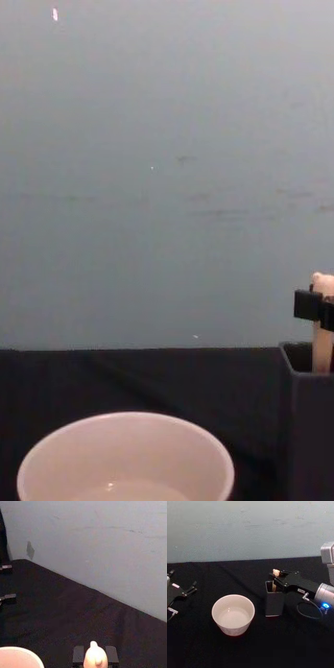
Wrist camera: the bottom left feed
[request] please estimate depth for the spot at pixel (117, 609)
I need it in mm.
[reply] 507 mm.
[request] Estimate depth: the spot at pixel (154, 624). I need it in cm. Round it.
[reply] 45 cm.
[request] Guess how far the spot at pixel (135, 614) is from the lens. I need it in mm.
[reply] 479 mm.
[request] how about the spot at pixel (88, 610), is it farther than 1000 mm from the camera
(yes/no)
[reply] No.
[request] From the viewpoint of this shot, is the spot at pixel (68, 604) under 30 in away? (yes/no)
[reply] Yes.
